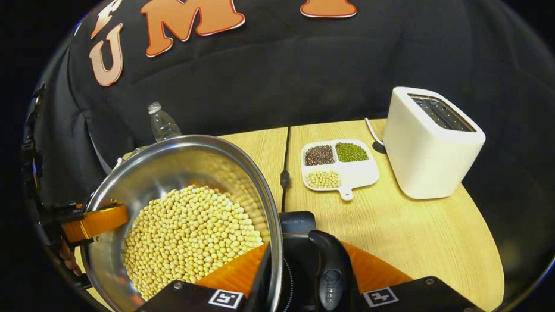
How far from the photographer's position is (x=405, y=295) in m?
0.047

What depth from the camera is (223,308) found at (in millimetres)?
52

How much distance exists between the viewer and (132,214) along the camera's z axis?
0.694 feet

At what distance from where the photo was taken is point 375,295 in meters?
0.054

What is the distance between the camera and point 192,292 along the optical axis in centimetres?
6.1

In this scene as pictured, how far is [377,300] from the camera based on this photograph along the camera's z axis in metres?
0.049

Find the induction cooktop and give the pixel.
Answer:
[296,222]

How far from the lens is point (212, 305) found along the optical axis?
0.053 m

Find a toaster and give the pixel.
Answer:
(431,142)
